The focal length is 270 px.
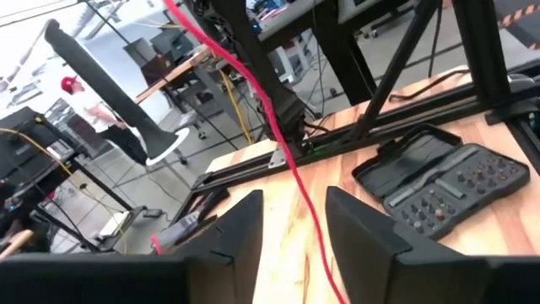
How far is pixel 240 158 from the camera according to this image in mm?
848

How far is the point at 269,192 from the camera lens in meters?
0.623

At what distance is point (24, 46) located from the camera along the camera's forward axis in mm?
3352

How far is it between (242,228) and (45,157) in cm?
300.8

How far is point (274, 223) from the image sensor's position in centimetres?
53.4

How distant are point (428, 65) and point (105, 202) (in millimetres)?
3602

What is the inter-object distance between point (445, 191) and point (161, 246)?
0.589m

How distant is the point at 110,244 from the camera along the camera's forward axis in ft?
8.959

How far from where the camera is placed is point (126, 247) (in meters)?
2.715

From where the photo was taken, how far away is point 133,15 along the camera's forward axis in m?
4.272

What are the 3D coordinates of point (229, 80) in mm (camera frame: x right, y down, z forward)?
(-162, -284, 1051)

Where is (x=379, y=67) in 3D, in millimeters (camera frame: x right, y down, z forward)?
(998, -807, 2533)

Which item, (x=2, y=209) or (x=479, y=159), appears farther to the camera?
(x=2, y=209)

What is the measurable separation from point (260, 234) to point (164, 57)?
11.678ft

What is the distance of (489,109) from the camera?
436 millimetres

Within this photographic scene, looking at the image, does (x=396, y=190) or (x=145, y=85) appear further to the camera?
(x=145, y=85)

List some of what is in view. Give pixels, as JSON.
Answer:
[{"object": "cord", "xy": [270, 110]}]

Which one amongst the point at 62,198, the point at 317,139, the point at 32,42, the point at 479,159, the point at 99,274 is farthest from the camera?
the point at 32,42
